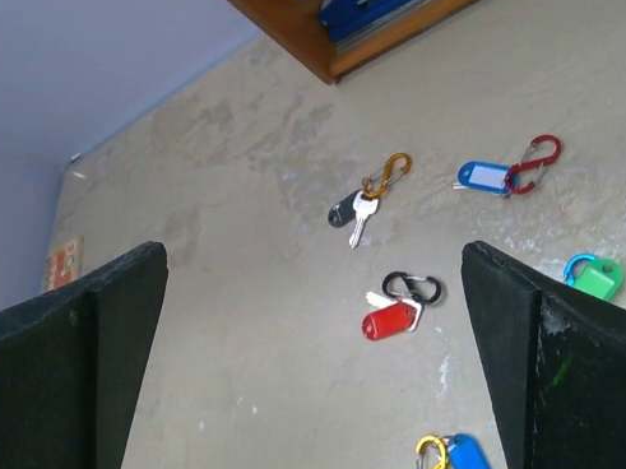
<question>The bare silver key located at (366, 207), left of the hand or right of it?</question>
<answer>right</answer>
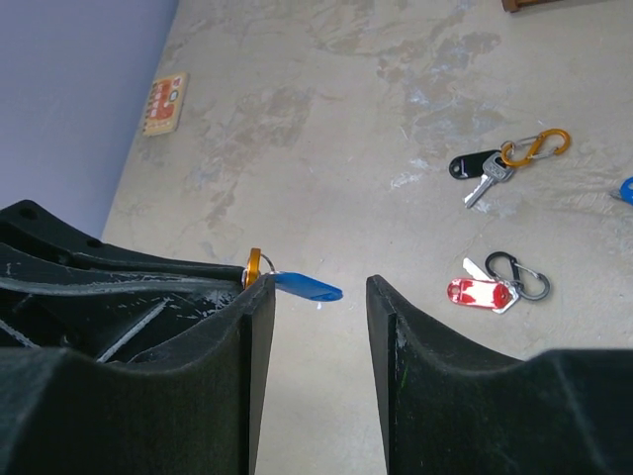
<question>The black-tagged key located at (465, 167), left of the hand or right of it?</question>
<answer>right</answer>
